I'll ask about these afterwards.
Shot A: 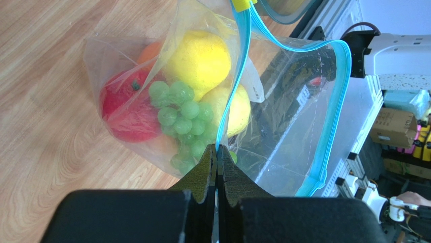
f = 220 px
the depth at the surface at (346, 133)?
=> 766 millimeters, roughly.
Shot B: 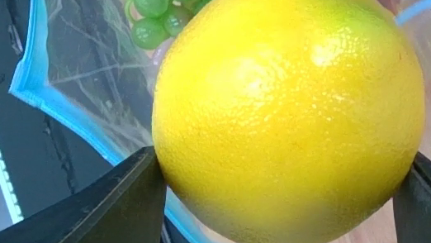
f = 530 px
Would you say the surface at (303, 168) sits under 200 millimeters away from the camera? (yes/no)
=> Yes.
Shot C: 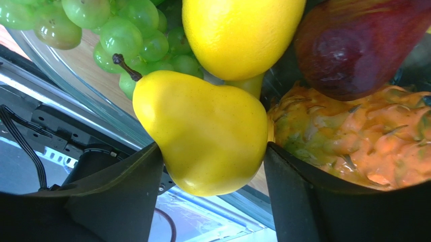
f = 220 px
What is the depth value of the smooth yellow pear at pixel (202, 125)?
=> Approximately 110 millimeters.
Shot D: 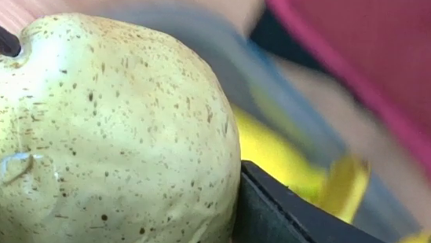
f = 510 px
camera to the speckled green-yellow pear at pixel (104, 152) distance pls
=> Roughly 114 millimeters.
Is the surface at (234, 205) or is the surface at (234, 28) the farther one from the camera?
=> I think the surface at (234, 28).
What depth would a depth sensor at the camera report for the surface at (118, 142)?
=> Depth: 115 millimeters.
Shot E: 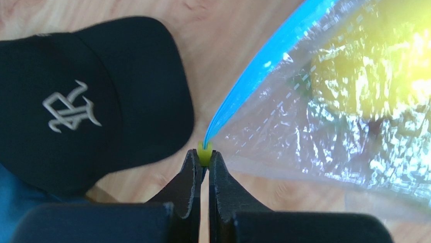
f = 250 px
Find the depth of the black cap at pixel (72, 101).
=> About 226 millimeters.
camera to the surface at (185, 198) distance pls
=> Its depth is about 80 millimeters.
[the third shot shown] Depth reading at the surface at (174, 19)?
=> The surface at (174, 19) sits about 138 millimeters away.
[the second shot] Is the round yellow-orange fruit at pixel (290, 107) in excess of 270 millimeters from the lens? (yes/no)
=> No.
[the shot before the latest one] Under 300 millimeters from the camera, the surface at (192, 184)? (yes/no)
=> Yes.
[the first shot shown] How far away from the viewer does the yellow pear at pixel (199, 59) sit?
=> Depth: 212 millimeters.
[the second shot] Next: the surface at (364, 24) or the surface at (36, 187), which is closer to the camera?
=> Should be the surface at (364, 24).
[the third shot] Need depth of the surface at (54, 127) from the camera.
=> Approximately 271 millimeters.
